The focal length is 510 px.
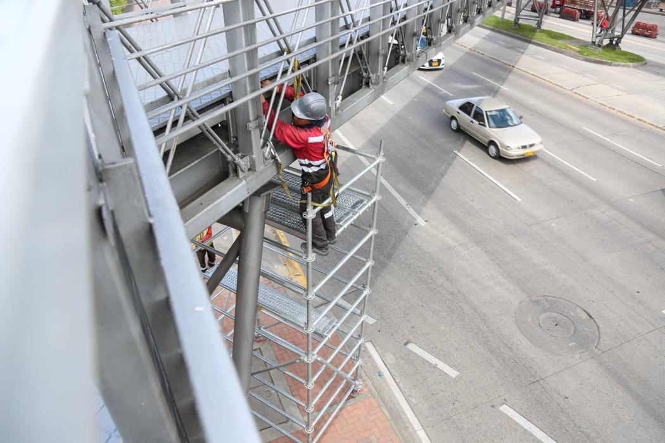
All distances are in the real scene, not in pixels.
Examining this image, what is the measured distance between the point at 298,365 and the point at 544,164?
10925 millimetres

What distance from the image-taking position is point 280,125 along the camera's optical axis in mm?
5105

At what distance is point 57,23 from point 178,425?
1.12 meters

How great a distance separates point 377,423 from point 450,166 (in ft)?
31.2

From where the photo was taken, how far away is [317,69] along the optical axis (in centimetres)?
609

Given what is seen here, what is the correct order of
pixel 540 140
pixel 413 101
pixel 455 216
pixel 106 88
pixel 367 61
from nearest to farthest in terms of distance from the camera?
pixel 106 88 < pixel 367 61 < pixel 455 216 < pixel 540 140 < pixel 413 101

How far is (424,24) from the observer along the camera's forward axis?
919cm

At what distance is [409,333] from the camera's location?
9.95m

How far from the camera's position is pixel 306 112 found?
16.2 feet

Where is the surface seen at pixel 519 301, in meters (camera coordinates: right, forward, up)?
(3.94, 10.71, -1.69)

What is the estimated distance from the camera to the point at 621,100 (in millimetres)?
20984

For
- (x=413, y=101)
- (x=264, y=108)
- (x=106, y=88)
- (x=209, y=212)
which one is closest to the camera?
(x=106, y=88)

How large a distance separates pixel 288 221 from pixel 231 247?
79 cm

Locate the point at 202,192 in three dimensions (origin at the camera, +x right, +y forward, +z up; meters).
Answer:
(-1.21, 4.71, 0.27)

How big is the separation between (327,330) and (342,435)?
2183 millimetres

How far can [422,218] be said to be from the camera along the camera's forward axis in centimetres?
1321

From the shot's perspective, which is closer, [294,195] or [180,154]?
[180,154]

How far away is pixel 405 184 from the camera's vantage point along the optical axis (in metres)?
14.7

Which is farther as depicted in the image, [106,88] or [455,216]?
[455,216]

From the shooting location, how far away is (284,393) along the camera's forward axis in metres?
7.46

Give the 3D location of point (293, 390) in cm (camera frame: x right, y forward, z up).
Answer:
(-69, 894, -298)

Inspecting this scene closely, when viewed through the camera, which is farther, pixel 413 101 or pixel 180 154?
pixel 413 101

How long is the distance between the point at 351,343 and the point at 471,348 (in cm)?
230
